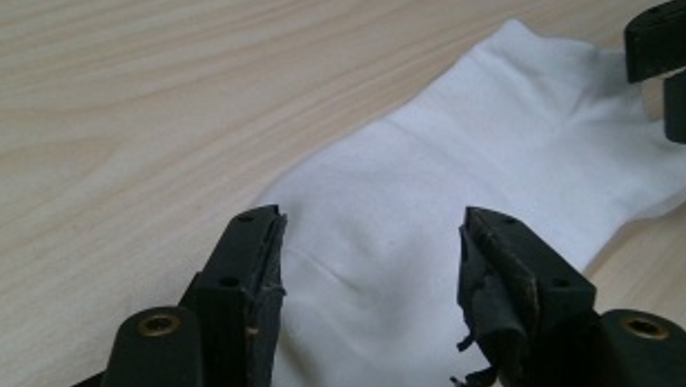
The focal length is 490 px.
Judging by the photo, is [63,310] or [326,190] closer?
[63,310]

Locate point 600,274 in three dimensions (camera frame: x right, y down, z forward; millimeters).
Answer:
(83, 26, 155)

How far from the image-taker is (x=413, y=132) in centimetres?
16.6

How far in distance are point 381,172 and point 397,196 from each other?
0.01 meters

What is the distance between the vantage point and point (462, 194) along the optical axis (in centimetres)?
15.0

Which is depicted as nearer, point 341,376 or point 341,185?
point 341,376

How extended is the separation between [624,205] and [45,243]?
18.3cm

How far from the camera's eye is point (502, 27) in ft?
0.69

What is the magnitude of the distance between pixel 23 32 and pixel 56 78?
0.080ft

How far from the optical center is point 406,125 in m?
0.17

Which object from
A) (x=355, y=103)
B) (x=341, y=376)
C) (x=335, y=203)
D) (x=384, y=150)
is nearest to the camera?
(x=341, y=376)

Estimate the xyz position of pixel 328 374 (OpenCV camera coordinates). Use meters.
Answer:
(-0.003, 0.041, 0.107)

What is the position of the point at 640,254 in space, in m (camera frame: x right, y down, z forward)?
(0.102, 0.021, 0.165)

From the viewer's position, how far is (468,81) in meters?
0.19

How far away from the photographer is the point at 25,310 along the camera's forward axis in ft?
0.36

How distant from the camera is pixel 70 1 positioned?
174 millimetres

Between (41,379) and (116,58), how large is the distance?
106mm

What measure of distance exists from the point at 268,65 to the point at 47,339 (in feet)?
0.38

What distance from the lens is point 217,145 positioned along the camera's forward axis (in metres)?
0.15

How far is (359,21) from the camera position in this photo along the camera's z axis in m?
0.21

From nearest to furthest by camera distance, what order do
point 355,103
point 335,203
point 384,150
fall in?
point 335,203
point 384,150
point 355,103

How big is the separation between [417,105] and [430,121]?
1.1cm
